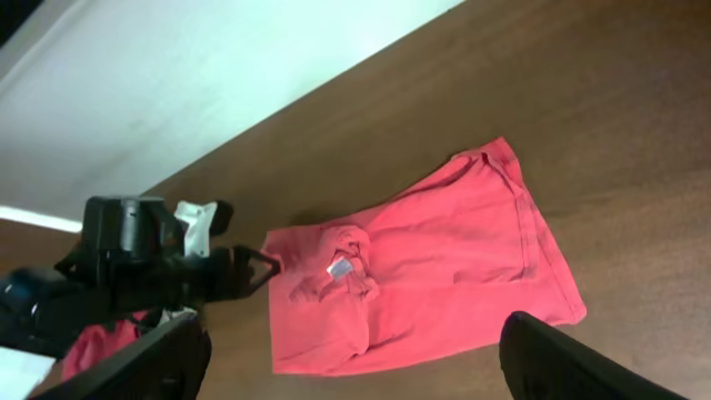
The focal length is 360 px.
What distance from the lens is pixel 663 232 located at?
0.410 meters

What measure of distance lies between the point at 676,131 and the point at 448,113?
0.289 metres

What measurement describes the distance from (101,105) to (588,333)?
878mm

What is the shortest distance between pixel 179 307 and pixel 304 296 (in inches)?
8.35

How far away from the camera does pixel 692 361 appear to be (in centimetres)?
37.0

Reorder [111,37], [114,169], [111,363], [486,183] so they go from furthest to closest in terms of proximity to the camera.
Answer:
[114,169] > [111,37] > [486,183] > [111,363]

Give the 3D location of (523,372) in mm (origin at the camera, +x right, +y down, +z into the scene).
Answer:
(40, 40, 83)

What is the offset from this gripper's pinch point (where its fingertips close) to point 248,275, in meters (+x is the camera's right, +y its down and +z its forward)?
(-0.130, 0.060, 0.356)

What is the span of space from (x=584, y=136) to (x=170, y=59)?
2.201ft

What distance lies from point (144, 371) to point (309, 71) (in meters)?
0.716

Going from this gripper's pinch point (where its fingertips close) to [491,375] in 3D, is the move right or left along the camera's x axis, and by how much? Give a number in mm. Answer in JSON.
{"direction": "right", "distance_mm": 177}

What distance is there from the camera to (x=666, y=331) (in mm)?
385

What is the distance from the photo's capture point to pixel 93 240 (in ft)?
1.124

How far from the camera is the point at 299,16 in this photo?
0.607 m

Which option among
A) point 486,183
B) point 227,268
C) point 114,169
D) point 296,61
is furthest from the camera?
point 114,169

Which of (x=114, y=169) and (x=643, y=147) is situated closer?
(x=643, y=147)

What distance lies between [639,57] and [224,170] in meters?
0.778

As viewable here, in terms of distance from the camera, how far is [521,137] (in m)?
0.522

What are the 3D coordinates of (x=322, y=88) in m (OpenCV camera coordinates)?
(-0.062, -0.231, 0.753)

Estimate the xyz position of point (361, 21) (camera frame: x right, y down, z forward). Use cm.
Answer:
(1.7, -31.6, 64.0)

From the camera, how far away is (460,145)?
1.855 ft

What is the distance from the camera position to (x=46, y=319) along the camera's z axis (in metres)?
0.296

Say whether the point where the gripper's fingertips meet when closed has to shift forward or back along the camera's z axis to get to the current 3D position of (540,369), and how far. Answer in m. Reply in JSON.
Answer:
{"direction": "back", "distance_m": 0.019}

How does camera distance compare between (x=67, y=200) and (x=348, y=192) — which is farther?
(x=67, y=200)

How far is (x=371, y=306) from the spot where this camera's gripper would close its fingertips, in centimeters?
48.1

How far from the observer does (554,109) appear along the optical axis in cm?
50.9

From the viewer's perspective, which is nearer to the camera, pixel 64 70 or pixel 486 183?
pixel 486 183
